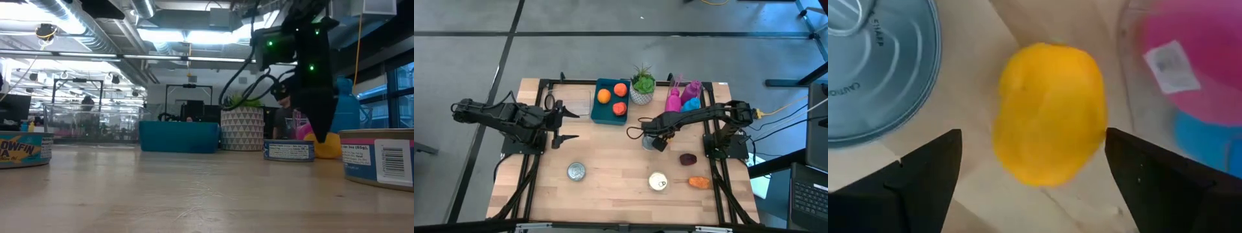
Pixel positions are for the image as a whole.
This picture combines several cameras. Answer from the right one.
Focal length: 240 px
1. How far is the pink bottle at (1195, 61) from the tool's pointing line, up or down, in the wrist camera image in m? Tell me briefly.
0.031m up in the tool frame.
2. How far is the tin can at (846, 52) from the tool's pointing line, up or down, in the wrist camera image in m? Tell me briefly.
0.040m up in the tool frame.
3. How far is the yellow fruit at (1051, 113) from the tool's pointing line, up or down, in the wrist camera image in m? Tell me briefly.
0.016m up in the tool frame.
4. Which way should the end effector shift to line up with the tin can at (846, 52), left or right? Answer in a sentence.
I'm going with left.
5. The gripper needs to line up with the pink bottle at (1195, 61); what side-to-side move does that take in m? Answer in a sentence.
I'd say 0.078m to the right.
